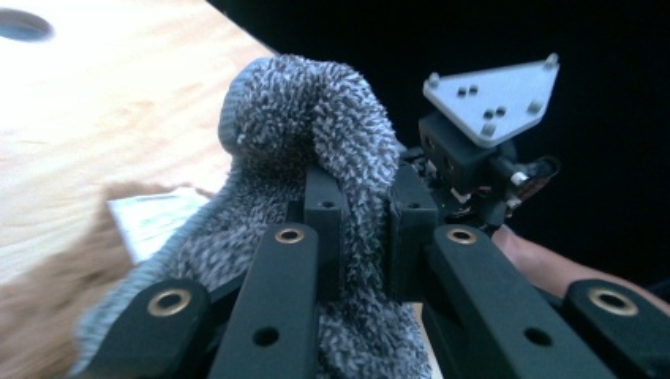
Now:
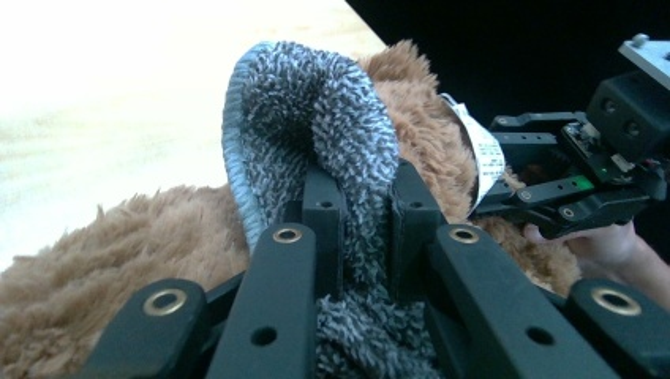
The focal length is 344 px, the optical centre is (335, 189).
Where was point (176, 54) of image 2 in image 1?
[2, 178]
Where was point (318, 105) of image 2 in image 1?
moved
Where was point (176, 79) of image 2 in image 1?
[0, 213]
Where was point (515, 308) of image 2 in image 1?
on the gripper
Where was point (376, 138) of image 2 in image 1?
moved
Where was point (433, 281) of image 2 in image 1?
on the gripper
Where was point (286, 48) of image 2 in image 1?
moved
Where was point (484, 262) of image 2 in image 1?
on the gripper
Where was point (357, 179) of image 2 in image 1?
moved
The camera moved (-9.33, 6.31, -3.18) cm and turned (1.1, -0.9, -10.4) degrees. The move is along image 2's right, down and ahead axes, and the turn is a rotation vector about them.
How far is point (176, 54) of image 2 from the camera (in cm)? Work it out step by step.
Same point in image 1: (2, 178)
Lens distortion: small
With the camera's turn undone = (2, 178) rotated by (-1.1, 0.9, 10.4) degrees = (20, 126)
Parallax in x = 20 − 176 = -156 px
Pixels from centre = 20 − 335 = -315 px
Depth = (focal length × move right − pixels from centre × move ahead) / parallax = (344 × (-9.33) − (-315) × (-3.18)) / (-156) = (-3209.52 − 1001.7) / (-156) = -4211.22 / (-156) = 27.0 cm
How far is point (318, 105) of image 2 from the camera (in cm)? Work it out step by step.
Same point in image 1: it moved, so can't triangulate
Depth by eye ≈ 9.9 cm
